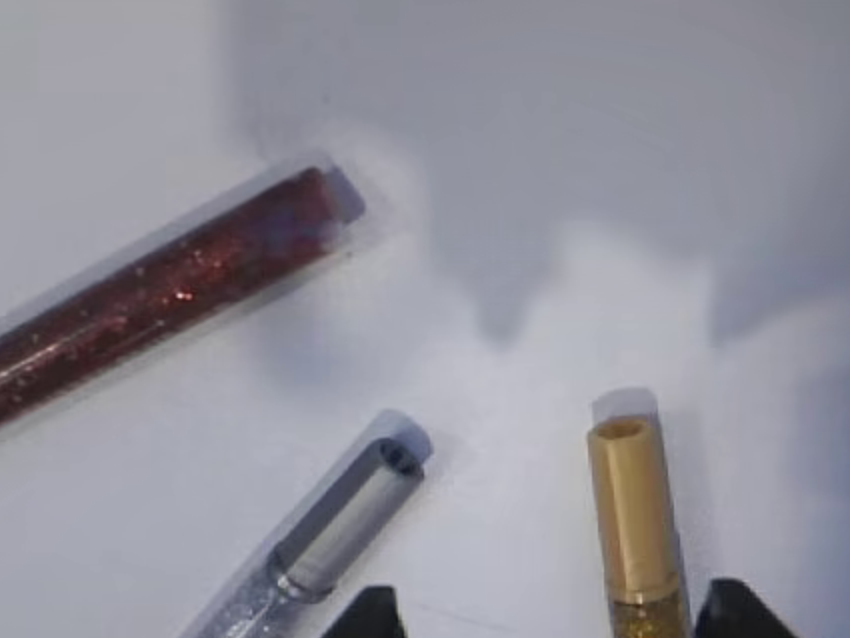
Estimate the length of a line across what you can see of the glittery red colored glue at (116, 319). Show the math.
Actual size ≈ 1.3 cm
Edge pixels: (97, 283), (135, 353)
Apparent size = √((135 − 97)² + (353 − 283)²) = 80 px
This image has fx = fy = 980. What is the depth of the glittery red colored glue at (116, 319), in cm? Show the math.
Depth = focal length × actual size / apparent size = 980 × 1.3 / 80 = 15.9 cm
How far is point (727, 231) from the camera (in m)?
0.170
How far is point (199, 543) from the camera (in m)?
0.195
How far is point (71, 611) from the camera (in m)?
0.202
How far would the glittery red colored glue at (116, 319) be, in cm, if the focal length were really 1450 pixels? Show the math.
Depth = focal length × actual size / apparent size = 1450 × 1.3 / 80 = 23.6 cm
